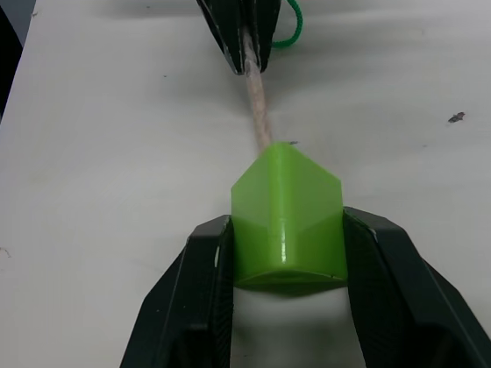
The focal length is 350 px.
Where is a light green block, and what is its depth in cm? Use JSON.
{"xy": [287, 201], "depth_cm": 7.7}
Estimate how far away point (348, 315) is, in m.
0.090
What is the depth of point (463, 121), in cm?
12.2
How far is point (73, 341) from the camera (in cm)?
8.9
